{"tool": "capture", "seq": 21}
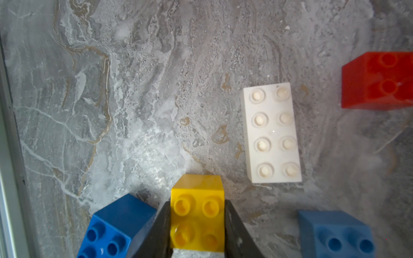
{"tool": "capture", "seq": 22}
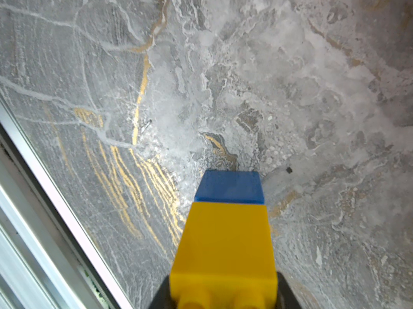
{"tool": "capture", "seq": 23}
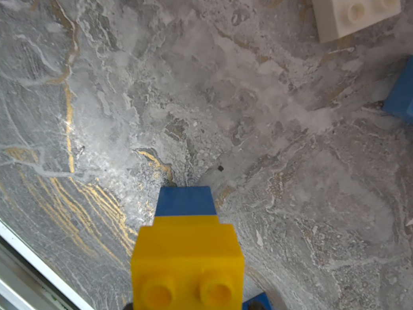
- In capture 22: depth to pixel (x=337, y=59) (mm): 129
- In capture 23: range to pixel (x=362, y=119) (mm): 170
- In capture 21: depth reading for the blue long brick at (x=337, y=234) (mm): 92
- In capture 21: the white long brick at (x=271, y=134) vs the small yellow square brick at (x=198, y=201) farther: white long brick
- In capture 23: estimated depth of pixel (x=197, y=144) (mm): 163
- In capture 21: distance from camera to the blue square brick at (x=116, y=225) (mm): 97
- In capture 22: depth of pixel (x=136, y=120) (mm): 151
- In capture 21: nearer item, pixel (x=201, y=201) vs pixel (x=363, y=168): pixel (x=201, y=201)
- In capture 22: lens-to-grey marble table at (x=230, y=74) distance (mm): 138
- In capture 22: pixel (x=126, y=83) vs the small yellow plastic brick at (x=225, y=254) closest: small yellow plastic brick at (x=225, y=254)
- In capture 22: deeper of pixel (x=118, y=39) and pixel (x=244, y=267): pixel (x=118, y=39)
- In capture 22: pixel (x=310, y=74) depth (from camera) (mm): 133
